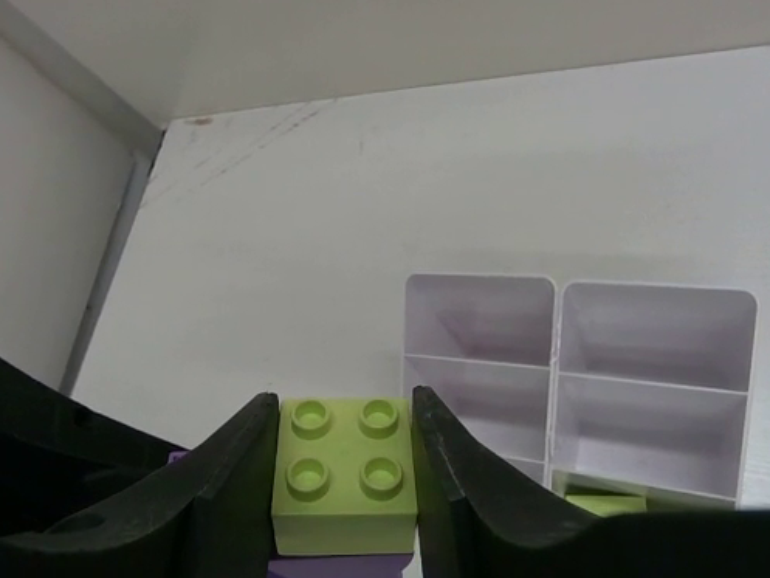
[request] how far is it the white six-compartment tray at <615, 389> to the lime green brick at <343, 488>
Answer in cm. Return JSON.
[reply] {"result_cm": 26.1}
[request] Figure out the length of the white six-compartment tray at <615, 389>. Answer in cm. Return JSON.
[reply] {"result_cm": 19.3}
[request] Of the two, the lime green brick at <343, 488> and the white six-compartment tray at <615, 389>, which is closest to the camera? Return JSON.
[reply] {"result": "lime green brick"}
